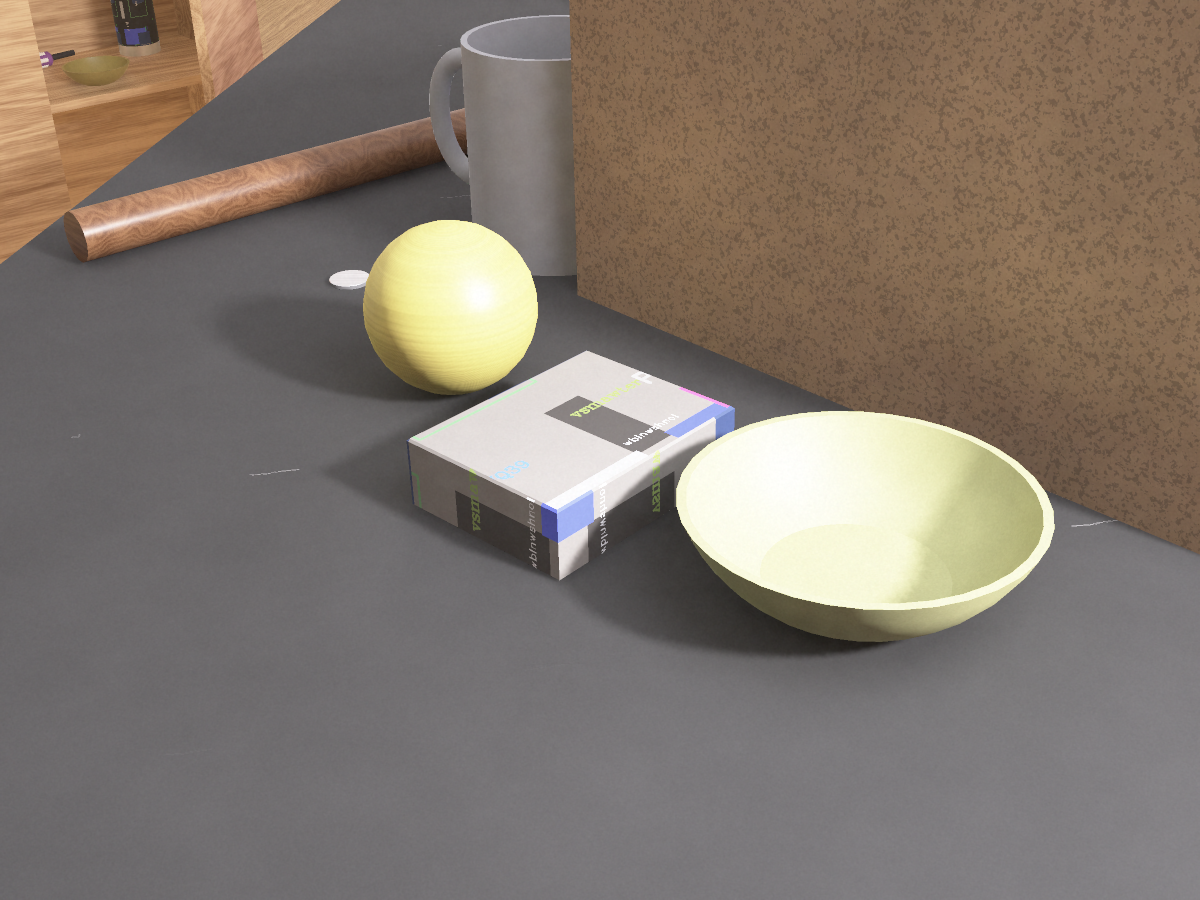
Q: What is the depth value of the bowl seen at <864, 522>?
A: 47.4 cm
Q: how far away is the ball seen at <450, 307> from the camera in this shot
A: 52.4 cm
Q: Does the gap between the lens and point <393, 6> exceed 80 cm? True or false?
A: true
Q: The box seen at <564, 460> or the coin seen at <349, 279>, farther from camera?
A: the coin
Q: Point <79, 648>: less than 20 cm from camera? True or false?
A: false
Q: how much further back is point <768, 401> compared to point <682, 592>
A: 10.7 cm
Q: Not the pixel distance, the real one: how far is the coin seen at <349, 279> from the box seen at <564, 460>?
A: 23.4 cm
